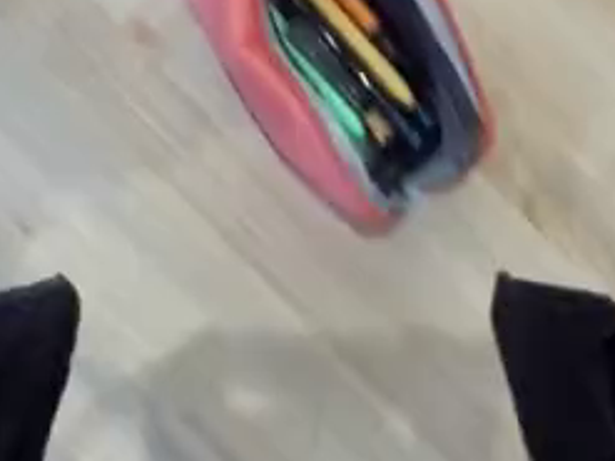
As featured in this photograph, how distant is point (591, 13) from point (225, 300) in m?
0.283

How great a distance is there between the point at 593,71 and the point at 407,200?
143mm

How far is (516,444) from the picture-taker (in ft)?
1.777

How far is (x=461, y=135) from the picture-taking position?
49.0cm

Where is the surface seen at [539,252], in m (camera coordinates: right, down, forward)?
(0.138, 0.013, 0.550)

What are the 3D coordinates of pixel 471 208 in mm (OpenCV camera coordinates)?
(98, -13, 547)

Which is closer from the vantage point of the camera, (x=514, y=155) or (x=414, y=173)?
(x=414, y=173)

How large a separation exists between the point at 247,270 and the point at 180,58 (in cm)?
13.0

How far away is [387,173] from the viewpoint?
0.518 m

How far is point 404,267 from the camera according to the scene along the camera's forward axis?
0.540 metres

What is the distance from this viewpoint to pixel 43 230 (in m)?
0.516

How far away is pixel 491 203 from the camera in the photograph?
1.800 ft

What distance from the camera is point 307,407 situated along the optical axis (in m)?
0.528

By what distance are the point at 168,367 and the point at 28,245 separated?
0.346 ft

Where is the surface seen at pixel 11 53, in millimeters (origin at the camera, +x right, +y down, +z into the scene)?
(-170, -102, 519)

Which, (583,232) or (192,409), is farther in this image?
(583,232)

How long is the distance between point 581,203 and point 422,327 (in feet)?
0.405

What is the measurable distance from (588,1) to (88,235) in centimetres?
33.3

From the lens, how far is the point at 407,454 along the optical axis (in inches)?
21.01

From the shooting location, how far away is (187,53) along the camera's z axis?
531 mm
